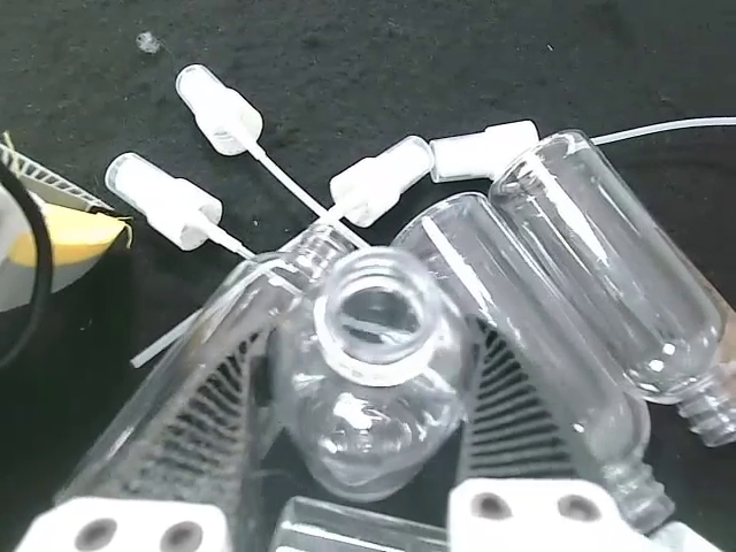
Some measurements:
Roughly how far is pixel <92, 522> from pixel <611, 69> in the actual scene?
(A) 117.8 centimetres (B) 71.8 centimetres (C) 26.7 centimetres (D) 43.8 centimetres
C
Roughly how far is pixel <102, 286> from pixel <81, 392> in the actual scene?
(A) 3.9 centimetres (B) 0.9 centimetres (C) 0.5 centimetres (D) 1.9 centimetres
A
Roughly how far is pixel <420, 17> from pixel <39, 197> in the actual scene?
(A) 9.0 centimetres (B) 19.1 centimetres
B
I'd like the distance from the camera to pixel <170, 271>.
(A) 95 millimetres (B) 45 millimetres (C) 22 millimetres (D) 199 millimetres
D
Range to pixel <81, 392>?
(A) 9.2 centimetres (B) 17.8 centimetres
B
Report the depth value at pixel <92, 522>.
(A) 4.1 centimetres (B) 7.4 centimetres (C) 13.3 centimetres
B
